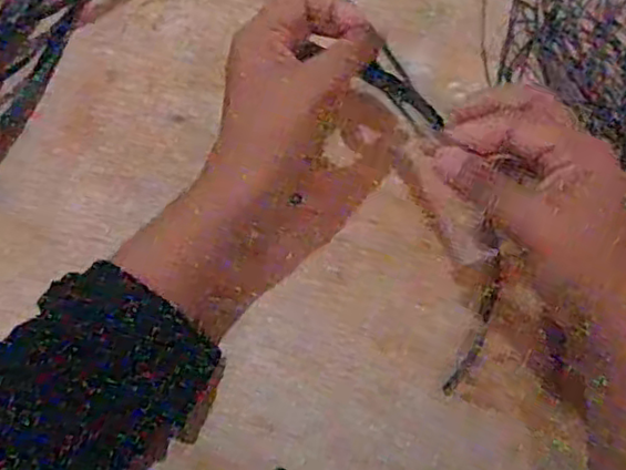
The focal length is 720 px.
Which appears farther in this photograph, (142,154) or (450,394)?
(142,154)

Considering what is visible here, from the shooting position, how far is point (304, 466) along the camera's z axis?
1.287ft

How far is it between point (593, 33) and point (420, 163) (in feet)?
0.470

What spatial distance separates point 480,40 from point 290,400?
0.255 meters

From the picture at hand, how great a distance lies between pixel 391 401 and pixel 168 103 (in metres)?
0.228

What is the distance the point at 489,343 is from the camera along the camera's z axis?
399 mm

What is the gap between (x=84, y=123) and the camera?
45.4cm

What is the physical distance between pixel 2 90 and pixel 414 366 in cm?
30.6

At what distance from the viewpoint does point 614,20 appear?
1.490ft

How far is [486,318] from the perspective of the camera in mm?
403

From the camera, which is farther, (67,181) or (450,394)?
(67,181)

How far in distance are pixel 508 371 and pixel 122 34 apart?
31.8 cm

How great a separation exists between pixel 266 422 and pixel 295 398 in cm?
2.1

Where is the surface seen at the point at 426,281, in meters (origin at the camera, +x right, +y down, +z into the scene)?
(0.065, 0.027, 0.418)

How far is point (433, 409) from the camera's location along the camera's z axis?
39.5 cm

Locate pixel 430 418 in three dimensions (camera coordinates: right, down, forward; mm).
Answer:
(64, 100, 394)

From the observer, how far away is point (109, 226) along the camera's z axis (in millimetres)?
433

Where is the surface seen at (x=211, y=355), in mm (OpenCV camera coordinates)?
(-57, 67, 403)

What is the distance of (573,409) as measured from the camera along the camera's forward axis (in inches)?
14.89

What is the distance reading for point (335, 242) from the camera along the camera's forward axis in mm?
428
